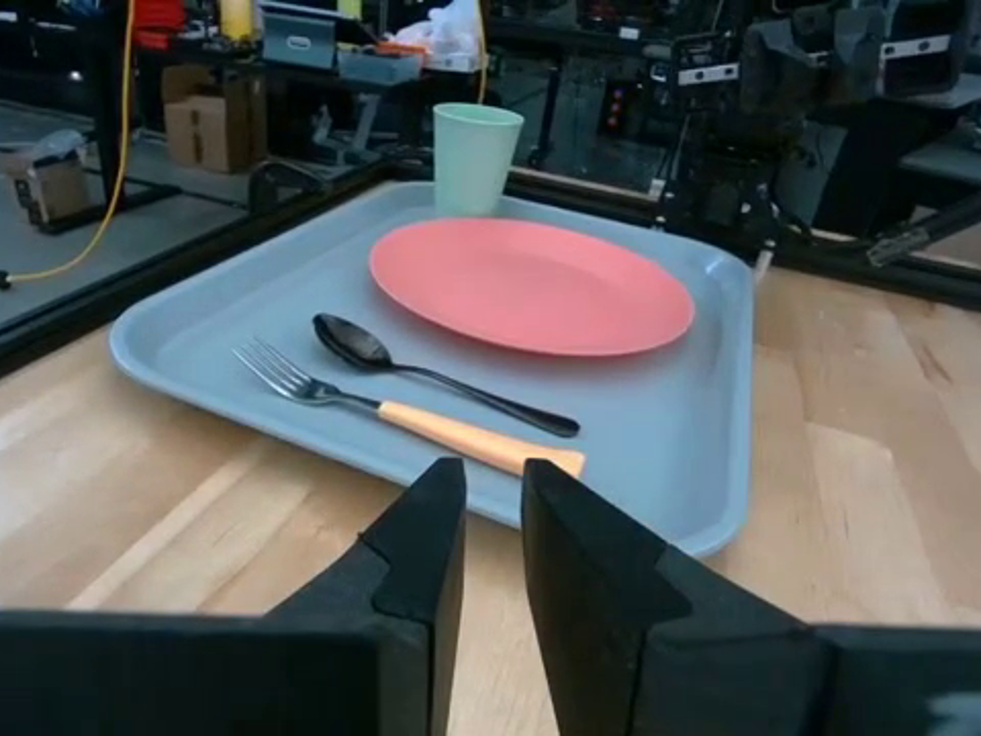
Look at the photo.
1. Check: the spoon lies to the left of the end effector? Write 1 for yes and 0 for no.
1
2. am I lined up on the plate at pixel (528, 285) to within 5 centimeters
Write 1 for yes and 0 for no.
0
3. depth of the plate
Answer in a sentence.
The depth is 54.1 centimeters.
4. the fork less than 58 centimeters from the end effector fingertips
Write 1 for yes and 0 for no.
1
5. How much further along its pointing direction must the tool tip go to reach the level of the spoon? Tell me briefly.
30.7 centimeters ahead.
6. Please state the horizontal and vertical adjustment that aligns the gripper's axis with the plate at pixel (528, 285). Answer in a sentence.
The gripper should go 6.8 centimeters to the right and 6.0 centimeters down.
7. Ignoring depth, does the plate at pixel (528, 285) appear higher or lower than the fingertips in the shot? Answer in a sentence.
The plate at pixel (528, 285) is higher in the shot.
